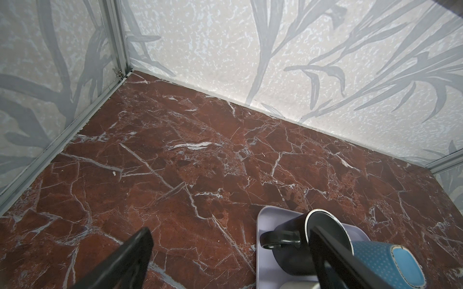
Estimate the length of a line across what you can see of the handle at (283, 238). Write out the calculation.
True size ≈ 6.0 cm
Edges: (259, 240), (300, 238)
Size in the image = √((300 - 259)² + (240 - 238)²) = 41 px
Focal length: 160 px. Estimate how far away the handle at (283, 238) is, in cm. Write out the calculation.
Depth = focal length × true size / size in the image = 160 × 6.0 / 41 = 23.4 cm
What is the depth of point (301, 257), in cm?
23.1
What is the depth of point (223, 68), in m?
0.478
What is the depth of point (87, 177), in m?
0.276
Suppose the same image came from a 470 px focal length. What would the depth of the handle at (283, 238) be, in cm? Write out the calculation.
Depth = focal length × true size / size in the image = 470 × 6.0 / 41 = 68.8 cm
